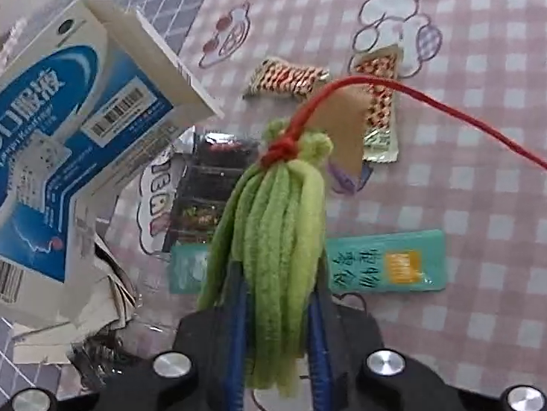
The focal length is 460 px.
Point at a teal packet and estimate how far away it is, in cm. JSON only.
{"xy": [384, 262], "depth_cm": 21.9}
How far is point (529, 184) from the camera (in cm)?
19.9
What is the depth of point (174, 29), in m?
0.449
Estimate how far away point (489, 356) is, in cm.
17.5
